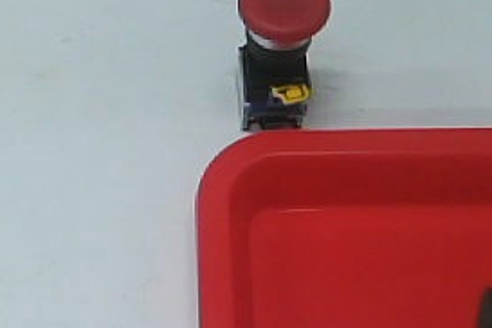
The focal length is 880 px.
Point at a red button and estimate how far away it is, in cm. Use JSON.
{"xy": [283, 4], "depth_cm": 37.0}
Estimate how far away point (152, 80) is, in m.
0.445
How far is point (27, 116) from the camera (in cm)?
43.5
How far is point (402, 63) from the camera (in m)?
0.447
